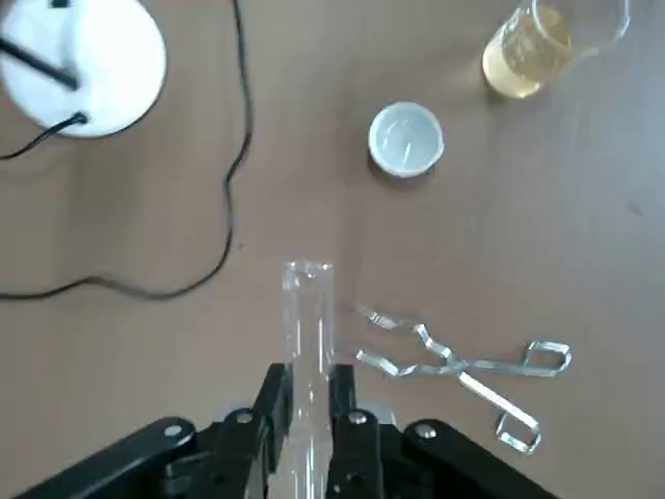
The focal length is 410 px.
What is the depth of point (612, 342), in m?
0.41
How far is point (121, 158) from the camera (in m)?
0.37
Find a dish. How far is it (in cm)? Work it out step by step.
Location: (406, 138)
Opposite edges: (378, 113), (432, 166)
Apparent size = √((432 - 378)² + (166 - 113)²) = 76 px
Actual size ≈ 6.9 cm
Depth = focal length × actual size / apparent size = 410 × 6.9 / 76 = 37.2 cm
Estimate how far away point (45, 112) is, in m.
0.36
